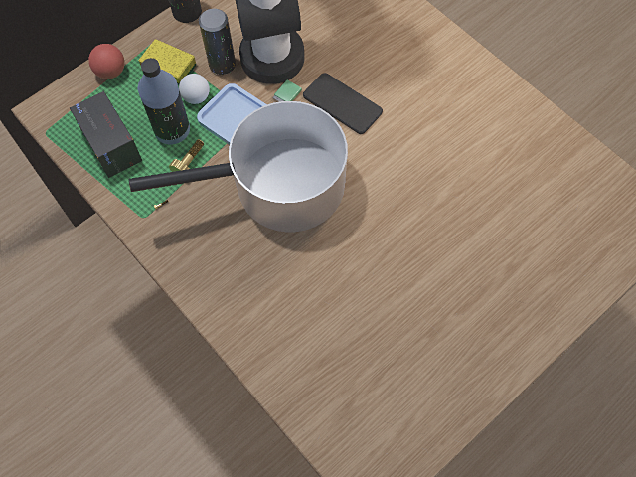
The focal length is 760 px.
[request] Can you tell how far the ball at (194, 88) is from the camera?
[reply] 1.41 m
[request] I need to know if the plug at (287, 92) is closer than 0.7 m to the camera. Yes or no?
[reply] no
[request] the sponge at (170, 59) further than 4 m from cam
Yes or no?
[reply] no
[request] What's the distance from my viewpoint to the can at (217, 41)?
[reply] 1.39 m
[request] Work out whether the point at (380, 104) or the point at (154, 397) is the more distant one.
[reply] the point at (154, 397)
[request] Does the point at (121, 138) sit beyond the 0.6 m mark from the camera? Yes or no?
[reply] yes
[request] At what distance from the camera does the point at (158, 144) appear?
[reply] 1.42 m
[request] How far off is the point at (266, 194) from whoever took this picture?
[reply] 1.37 m
